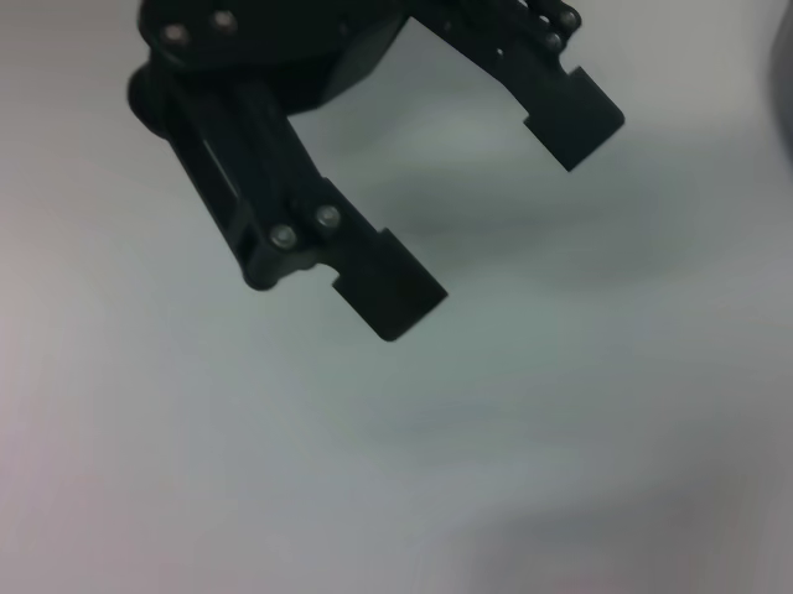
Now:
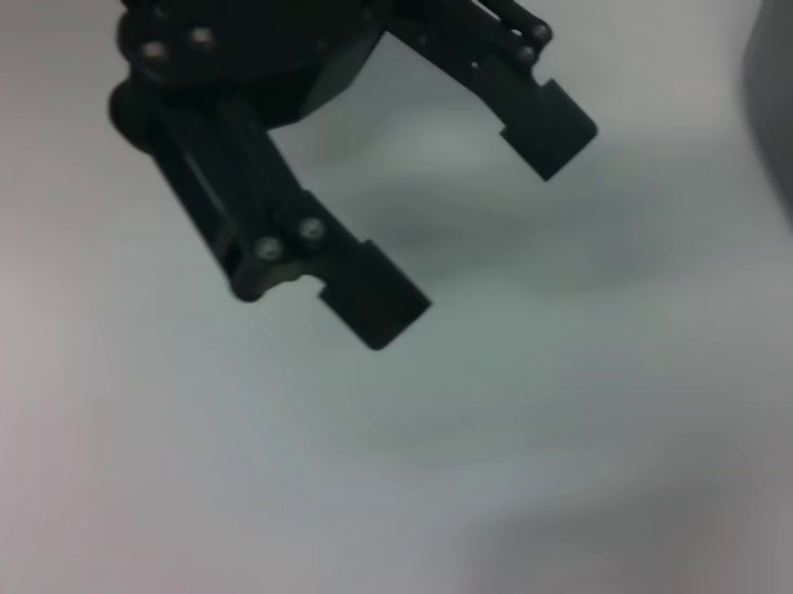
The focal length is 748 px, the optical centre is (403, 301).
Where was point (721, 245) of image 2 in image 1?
[742, 242]
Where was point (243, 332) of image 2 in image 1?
[255, 319]
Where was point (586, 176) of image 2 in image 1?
[605, 168]
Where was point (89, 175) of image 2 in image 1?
[107, 159]
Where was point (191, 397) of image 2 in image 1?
[202, 384]
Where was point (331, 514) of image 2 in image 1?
[338, 503]
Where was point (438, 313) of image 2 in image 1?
[449, 306]
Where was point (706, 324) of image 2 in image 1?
[724, 322]
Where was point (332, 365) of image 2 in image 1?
[343, 355]
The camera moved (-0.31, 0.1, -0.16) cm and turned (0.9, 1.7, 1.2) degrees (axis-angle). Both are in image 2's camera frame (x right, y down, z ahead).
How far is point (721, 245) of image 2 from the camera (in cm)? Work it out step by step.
In image 1: (742, 242)
Lens distortion: small
Without the rotation = (742, 242) rotated by (-0.9, -1.7, -1.2) degrees = (714, 248)
Shift in x = 714 - 721 = -7 px, too small to triangulate
Depth: about 24.9 cm
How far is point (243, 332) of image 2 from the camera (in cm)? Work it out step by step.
In image 1: (255, 319)
Lens distortion: small
Without the rotation = (255, 319) rotated by (-0.9, -1.7, -1.2) degrees = (232, 334)
Shift in x = 232 - 243 = -11 px
Pixels from centre = 232 - 403 = -171 px
Depth = (focal length * move right - pixels from centre * move ahead) / shift = (748 * (-0.31) - (-171) * (-0.16)) / (-11) = (-231.88 - 27.36) / (-11) = -259.24 / (-11) = 23.6 cm
